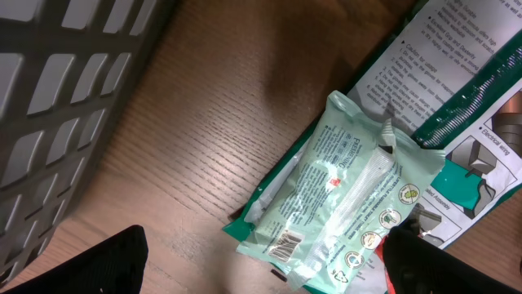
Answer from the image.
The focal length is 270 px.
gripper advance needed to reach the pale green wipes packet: 0.065 metres
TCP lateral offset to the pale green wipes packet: 0.054 metres to the right
